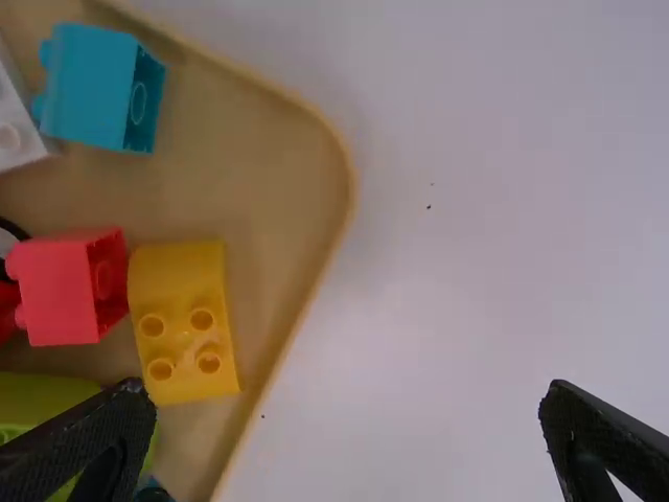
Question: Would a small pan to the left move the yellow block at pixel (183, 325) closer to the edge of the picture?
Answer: no

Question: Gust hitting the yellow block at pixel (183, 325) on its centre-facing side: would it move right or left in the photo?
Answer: left

